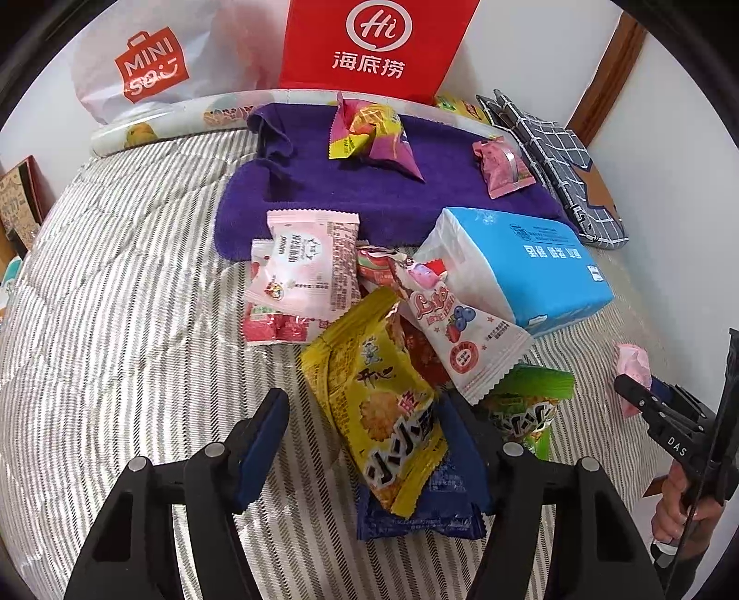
Pick the item nearer the photo's left edge: the yellow cracker packet at (360, 374) or the green packet at (522, 405)?
the yellow cracker packet

Sliding a ruler held flat across the picture from its top edge downward, which of the dark blue packet at (445, 509) or the yellow cracker packet at (360, 374) does the ruler reach first?
the yellow cracker packet

Nudge the green packet at (522, 405) a little rightward in the picture: are the yellow cracker packet at (360, 374) and the green packet at (522, 405) then closer together or further apart?
further apart

